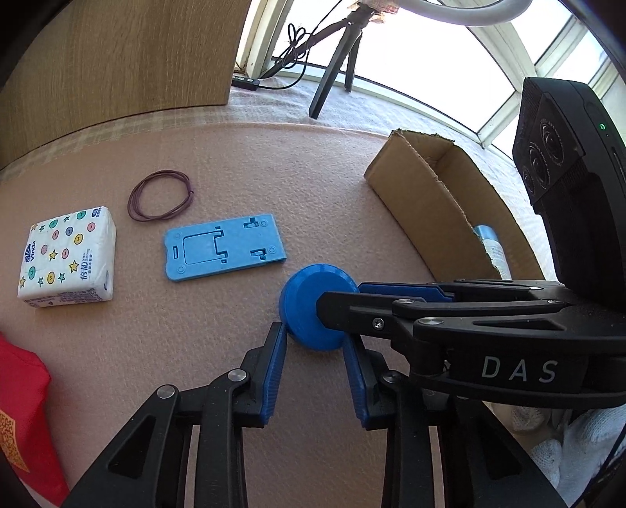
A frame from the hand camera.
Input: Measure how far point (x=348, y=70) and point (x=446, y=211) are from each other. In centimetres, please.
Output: 33.9cm
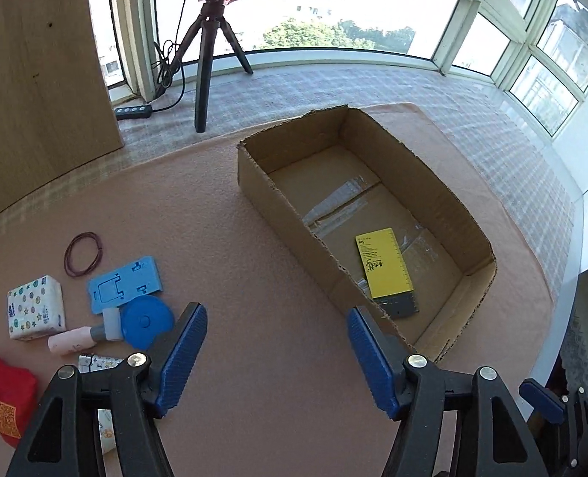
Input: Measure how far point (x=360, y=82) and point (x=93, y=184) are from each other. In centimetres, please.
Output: 52.3cm
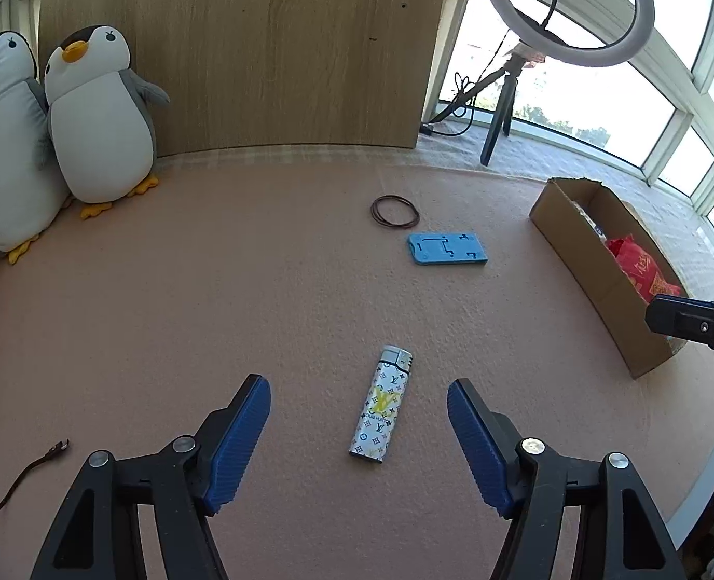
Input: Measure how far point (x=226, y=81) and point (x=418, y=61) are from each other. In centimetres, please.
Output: 24.3cm
